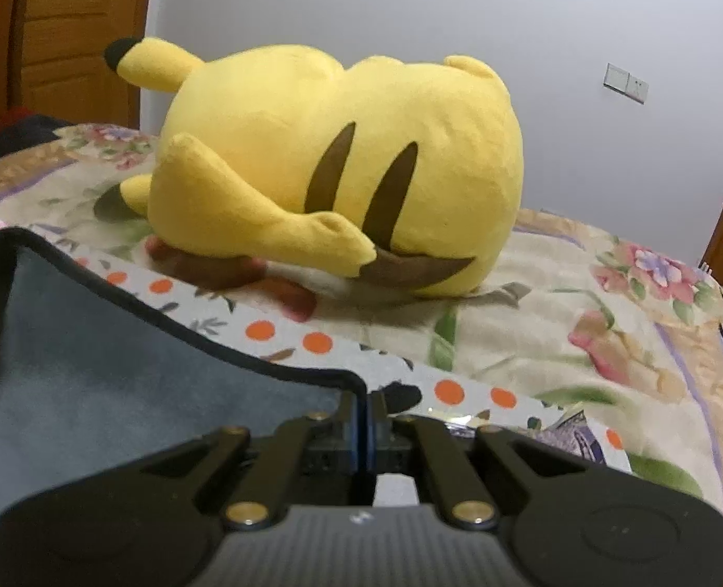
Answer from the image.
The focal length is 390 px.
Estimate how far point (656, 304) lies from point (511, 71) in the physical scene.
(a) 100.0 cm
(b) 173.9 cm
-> a
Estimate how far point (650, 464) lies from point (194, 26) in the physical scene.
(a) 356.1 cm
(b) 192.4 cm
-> b
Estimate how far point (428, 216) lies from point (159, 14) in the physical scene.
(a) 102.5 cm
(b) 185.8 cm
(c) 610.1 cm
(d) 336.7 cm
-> b
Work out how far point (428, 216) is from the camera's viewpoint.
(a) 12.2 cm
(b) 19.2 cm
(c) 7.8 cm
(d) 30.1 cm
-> d
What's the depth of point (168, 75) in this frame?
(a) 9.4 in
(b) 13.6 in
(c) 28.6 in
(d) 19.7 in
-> b
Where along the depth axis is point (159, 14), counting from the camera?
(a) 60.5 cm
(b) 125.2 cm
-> b
